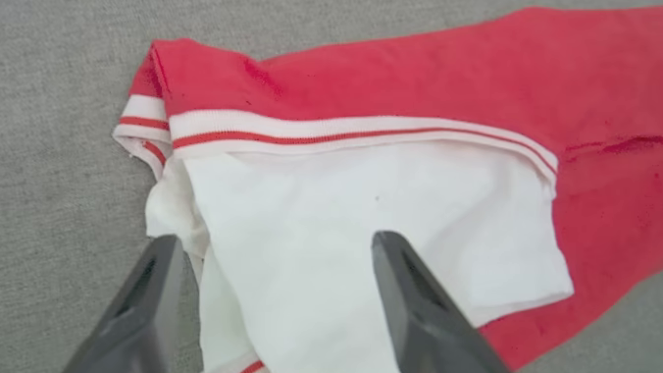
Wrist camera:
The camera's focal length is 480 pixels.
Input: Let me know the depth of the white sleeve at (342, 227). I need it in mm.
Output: approx. 192 millimetres
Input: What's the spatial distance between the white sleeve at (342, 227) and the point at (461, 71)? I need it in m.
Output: approx. 0.11 metres
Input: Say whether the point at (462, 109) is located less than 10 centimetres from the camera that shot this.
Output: no
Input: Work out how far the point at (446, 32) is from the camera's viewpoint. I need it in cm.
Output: approx. 25 centimetres
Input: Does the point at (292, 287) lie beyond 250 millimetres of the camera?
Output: no
